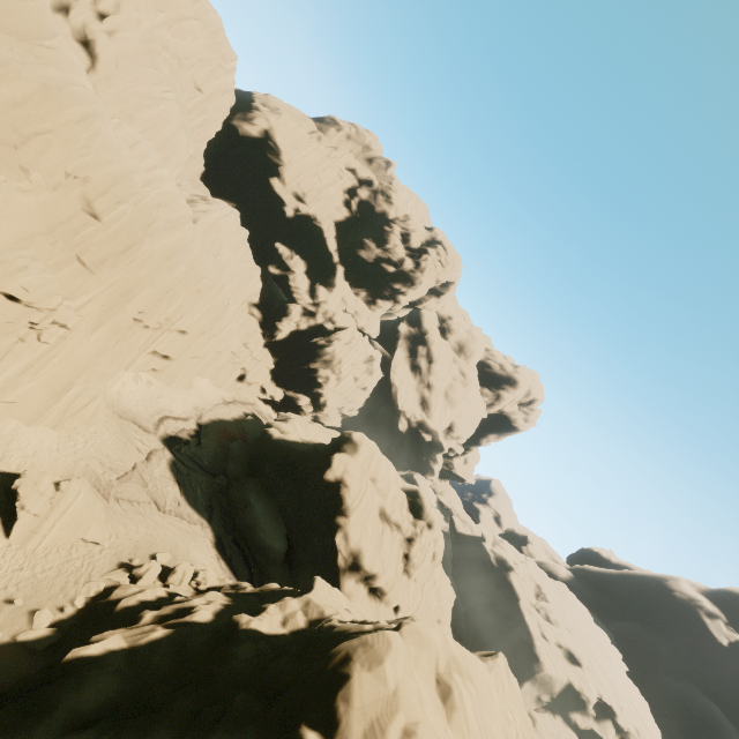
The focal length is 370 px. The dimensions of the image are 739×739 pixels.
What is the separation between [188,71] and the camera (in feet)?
128

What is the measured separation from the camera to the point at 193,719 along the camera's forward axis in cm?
981

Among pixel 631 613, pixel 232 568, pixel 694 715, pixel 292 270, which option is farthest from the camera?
pixel 631 613

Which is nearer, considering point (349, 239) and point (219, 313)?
point (219, 313)

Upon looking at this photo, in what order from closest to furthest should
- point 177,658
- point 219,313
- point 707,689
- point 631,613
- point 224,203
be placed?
point 177,658
point 219,313
point 224,203
point 707,689
point 631,613

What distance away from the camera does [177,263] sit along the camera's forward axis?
27531 mm

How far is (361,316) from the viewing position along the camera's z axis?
5538 centimetres

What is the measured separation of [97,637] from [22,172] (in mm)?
20349

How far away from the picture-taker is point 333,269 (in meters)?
53.3

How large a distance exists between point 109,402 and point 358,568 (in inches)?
813

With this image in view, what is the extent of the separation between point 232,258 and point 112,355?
19.7 metres

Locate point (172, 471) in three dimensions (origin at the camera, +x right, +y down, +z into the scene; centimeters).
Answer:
(-1388, 720, 2605)

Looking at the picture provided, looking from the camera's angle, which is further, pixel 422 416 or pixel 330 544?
pixel 422 416

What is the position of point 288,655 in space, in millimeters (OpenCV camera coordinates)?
(-2589, 9088, 11750)

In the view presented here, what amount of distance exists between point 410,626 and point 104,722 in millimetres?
8655

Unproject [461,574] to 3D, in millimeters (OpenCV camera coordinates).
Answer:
(15349, 34269, 61781)

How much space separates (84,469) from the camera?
20.2 metres

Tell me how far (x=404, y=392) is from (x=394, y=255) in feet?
81.9

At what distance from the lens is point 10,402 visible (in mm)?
18016

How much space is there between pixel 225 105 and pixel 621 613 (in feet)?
350

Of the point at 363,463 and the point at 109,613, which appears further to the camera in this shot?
the point at 363,463

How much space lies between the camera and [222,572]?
23188 mm

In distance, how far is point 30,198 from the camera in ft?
59.7
